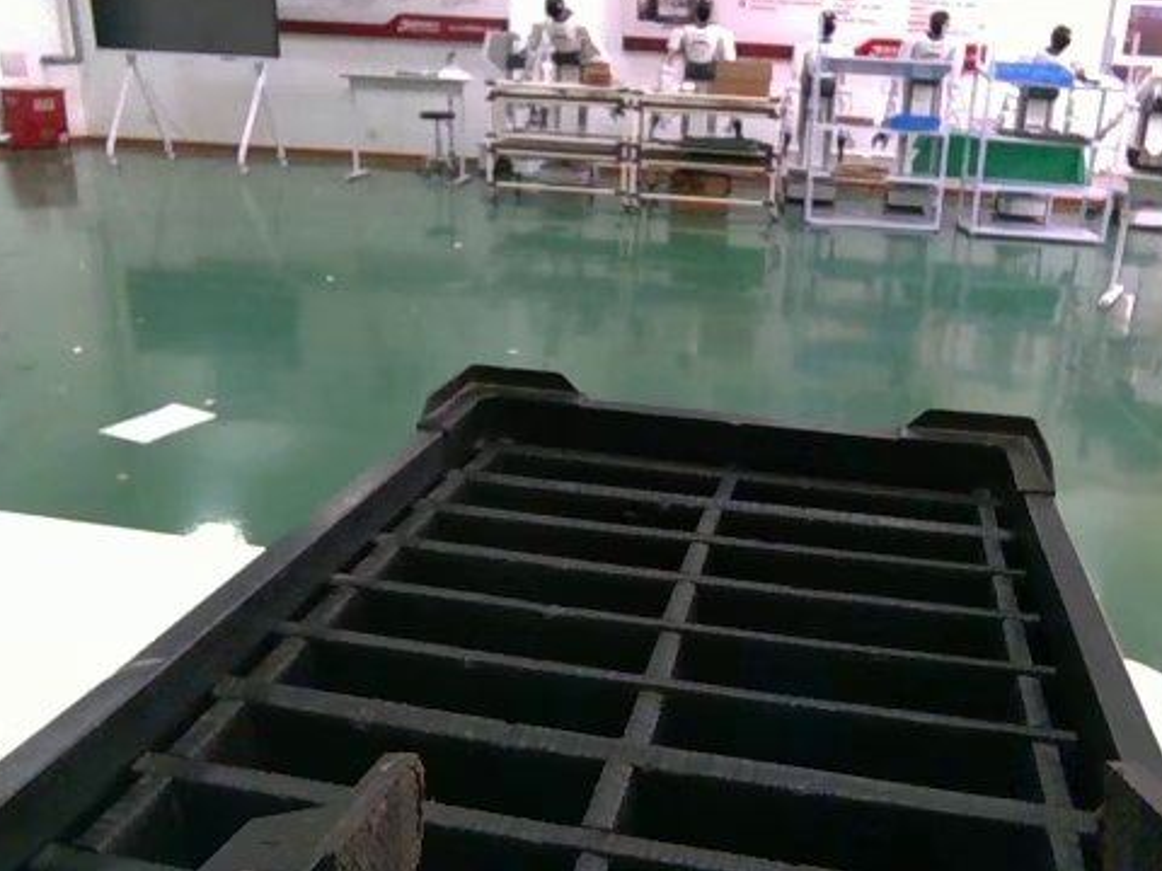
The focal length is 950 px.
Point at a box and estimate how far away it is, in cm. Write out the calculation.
Location: (32, 114)
Edges: (33, 88), (33, 148)
Apparent size = 148 - 88 = 60 px
Actual size ~ 40.4 cm
Depth = focal length * actual size / apparent size = 950 * 40.4 / 60 = 639.7 cm
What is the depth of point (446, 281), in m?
4.229
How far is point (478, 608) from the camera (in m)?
0.400
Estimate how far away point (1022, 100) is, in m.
5.694
